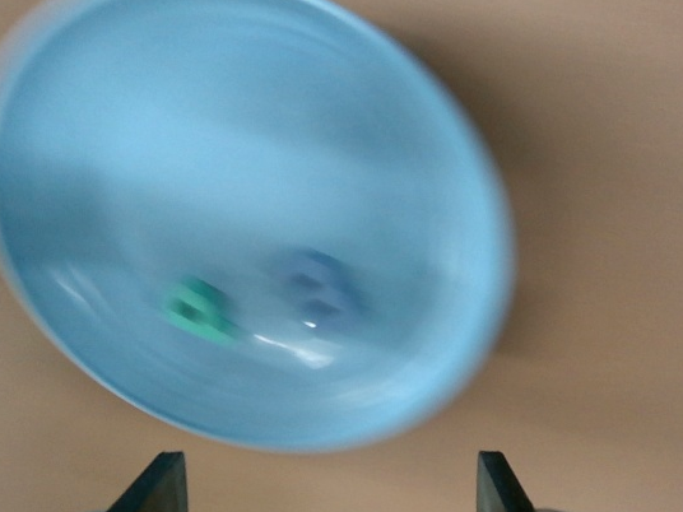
In this image, the depth of the blue plate at pixel <106, 129> is roughly 19.3 cm.
The surface at <404, 256> lies at a distance from the blue plate at pixel <106, 129> of about 12.5 cm.
The surface at <370, 15> and the surface at <358, 15> are 0.4 cm apart.
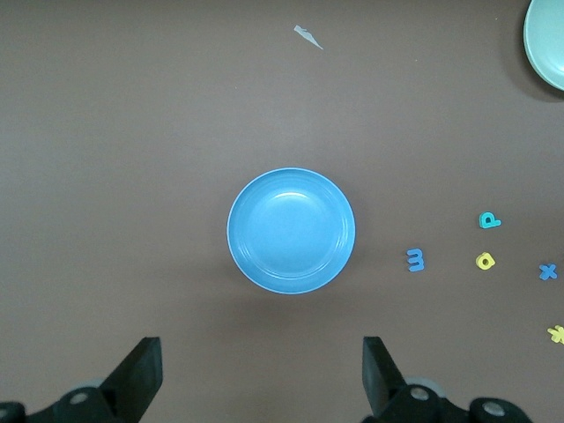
In this image, the depth of the blue plate at pixel <292, 231> is roughly 55.1 cm.
The blue plate at pixel <292, 231> lies at a distance from the surface at <494, 62> of about 41.8 cm.
The surface at <259, 249> and the surface at <235, 71> are 28.3 cm apart.
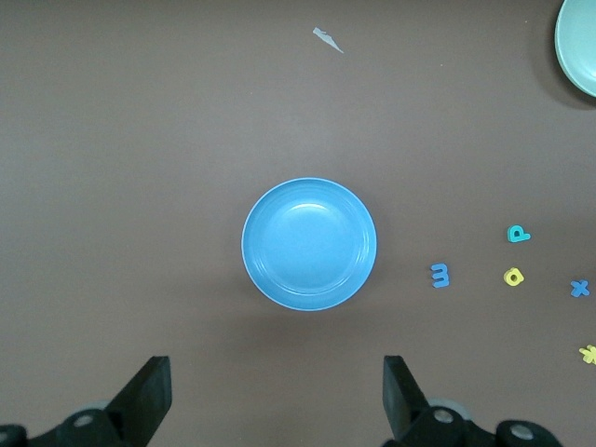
In this image, the depth of the blue plate at pixel <309, 244> is roughly 55.2 cm.
The surface at <135, 30> lies at a distance from the blue plate at pixel <309, 244> of about 40.9 cm.
The surface at <475, 350> and the surface at <295, 48> are 54.6 cm apart.
